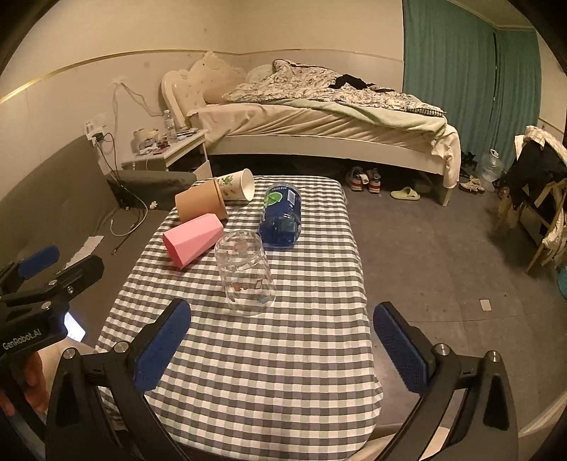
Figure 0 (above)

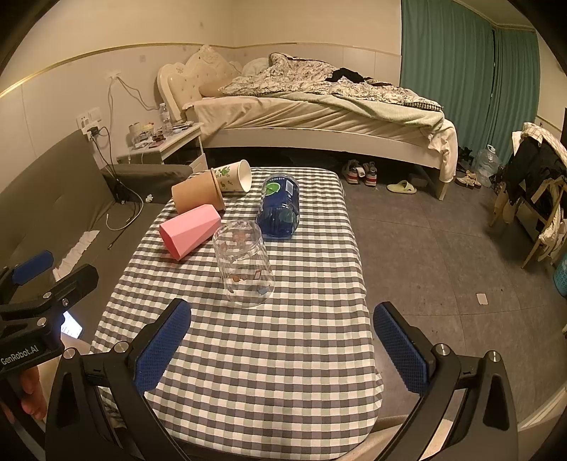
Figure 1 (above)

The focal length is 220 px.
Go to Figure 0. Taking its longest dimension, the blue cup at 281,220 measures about 12.1cm.
